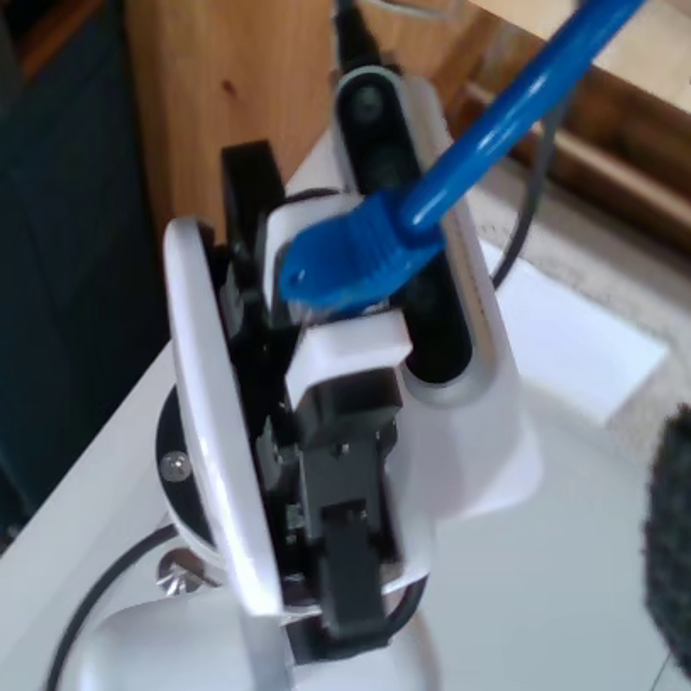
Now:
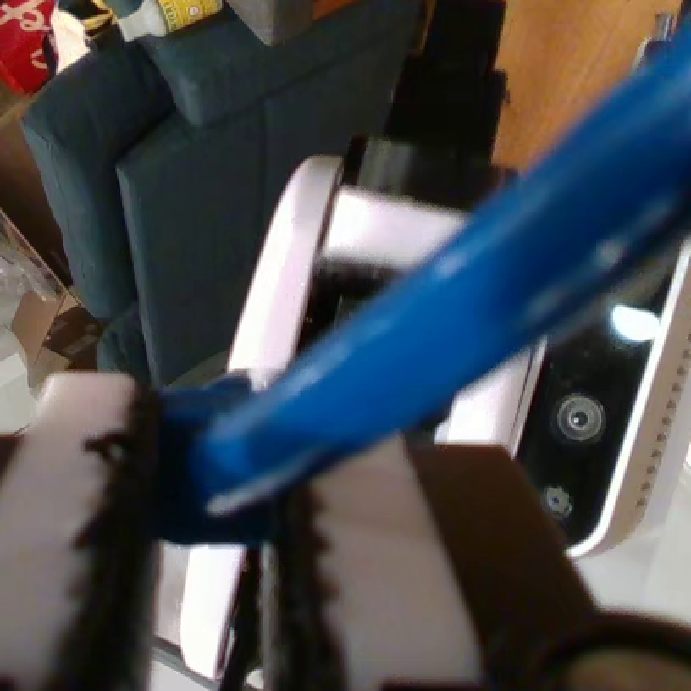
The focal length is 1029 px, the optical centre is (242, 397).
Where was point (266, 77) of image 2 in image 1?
[2, 146]
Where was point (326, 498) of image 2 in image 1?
moved
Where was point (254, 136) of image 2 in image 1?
[11, 204]
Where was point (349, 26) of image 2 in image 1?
[62, 72]
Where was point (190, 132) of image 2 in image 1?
out of view
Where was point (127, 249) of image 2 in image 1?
out of view
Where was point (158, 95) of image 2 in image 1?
out of view
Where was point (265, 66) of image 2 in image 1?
out of view
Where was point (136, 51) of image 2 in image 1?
out of view
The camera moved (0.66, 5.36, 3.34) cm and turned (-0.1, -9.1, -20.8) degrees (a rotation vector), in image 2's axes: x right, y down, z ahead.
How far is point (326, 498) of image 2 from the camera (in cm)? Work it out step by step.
Match in image 1: it moved, so can't triangulate
Depth ≈ 8.2 cm
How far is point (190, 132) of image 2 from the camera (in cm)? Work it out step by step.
Match in image 1: out of view, so can't triangulate
Depth ≈ 191.0 cm
